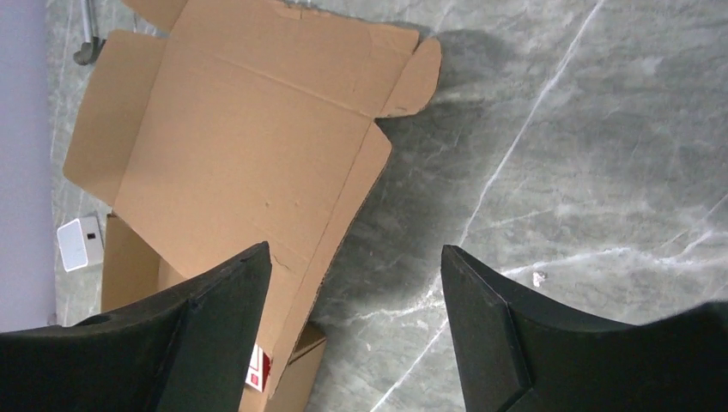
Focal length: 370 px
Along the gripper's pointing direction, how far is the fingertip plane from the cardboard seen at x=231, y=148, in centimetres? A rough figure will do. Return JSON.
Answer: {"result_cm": 14}
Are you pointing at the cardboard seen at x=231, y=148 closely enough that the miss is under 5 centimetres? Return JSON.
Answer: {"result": false}
